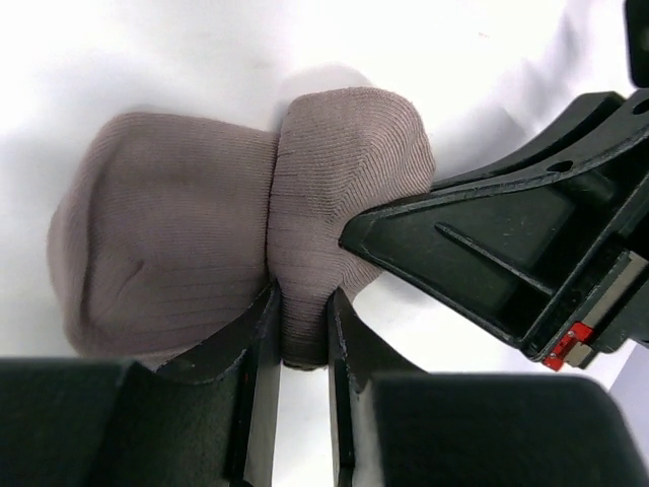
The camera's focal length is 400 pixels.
taupe sock (x, y): (172, 233)
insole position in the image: not visible
